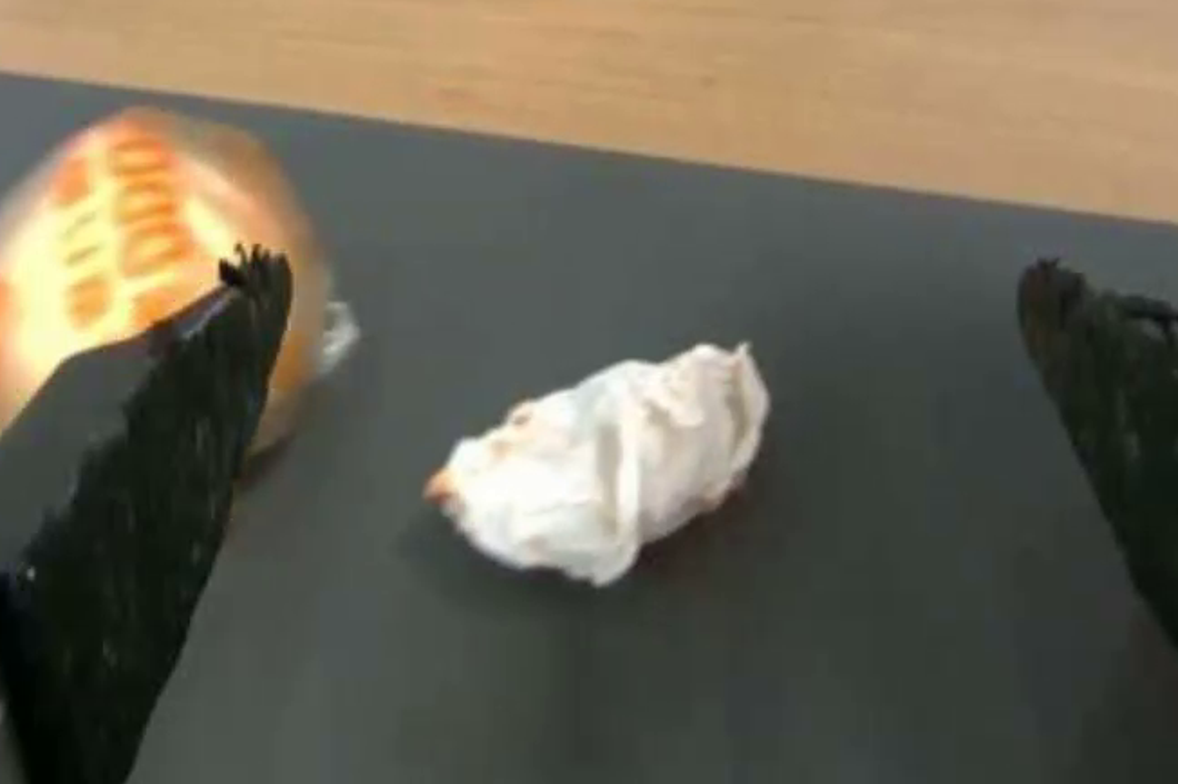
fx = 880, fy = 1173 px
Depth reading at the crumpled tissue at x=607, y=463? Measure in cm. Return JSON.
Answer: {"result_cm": 19.6}
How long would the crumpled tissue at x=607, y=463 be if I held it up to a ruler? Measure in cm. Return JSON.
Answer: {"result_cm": 7.8}
